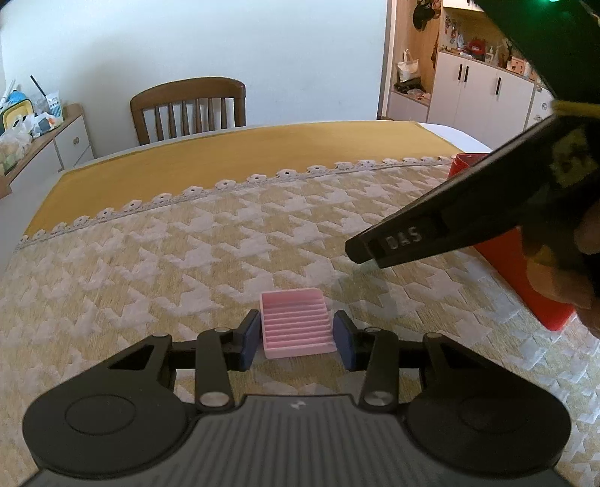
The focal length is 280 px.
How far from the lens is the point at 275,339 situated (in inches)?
5.73

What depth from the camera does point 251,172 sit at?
310 mm

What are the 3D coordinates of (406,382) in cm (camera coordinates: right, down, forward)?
(6.1, 7.5, 13.8)

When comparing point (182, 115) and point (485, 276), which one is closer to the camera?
point (485, 276)

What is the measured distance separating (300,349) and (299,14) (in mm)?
1167

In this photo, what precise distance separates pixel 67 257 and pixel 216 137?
0.280m

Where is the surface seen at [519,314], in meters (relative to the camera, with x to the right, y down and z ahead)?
(0.178, 0.052, 0.168)

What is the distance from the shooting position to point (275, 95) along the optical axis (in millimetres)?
1009

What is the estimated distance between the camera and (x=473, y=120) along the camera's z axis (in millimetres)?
1750

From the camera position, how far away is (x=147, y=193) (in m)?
0.281

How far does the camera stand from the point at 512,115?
1.393 m

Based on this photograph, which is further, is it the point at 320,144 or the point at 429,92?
the point at 429,92

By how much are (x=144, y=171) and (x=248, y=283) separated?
0.246m

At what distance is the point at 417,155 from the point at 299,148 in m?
0.173

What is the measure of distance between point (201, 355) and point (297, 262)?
132mm

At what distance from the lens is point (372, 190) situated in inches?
11.37

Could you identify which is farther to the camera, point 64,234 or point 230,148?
point 230,148

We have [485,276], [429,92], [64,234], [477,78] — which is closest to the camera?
[485,276]

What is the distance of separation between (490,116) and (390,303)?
2239 millimetres

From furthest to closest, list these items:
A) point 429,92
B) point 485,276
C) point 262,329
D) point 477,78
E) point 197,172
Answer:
point 429,92, point 477,78, point 197,172, point 485,276, point 262,329

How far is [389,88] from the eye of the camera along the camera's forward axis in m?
2.565

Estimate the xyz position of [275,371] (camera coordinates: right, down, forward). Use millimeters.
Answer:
(-12, 67, 145)

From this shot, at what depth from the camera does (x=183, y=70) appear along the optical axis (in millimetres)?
813
